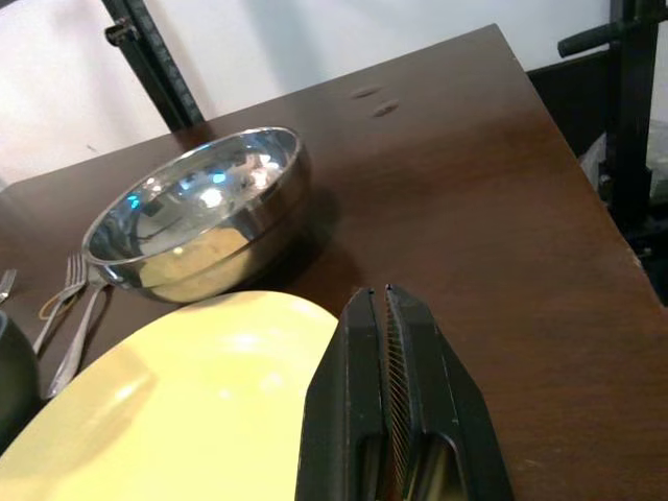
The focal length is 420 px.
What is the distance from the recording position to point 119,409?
229 millimetres

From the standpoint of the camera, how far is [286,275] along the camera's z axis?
27.4cm

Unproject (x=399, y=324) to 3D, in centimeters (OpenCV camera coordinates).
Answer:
(1.3, 1.6, 8.6)

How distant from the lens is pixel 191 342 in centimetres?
24.5

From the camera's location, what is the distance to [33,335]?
1.127 ft

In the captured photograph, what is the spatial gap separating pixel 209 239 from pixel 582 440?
18.6 cm

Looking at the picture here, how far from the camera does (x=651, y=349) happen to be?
15.5 centimetres

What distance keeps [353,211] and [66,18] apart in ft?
3.32

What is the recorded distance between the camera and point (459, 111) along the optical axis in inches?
15.39

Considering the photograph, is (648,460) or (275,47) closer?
(648,460)

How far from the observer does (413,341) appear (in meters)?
0.08

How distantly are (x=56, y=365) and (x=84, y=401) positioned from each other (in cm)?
8.5

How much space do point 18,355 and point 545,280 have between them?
0.29 m

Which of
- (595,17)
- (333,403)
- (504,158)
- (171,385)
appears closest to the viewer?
(333,403)

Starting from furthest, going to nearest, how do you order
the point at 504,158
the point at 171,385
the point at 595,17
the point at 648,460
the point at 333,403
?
1. the point at 595,17
2. the point at 504,158
3. the point at 171,385
4. the point at 648,460
5. the point at 333,403

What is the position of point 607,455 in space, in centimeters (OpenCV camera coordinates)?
(8.6, 6.6, 13.4)

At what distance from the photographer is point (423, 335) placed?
0.08 m

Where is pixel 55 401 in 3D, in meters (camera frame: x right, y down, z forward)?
(-0.153, 0.086, 0.234)

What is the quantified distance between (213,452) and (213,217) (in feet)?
0.59

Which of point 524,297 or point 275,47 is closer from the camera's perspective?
point 524,297

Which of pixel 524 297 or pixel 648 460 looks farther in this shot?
pixel 524 297

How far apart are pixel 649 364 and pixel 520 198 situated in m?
0.12

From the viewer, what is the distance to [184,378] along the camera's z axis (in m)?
0.23
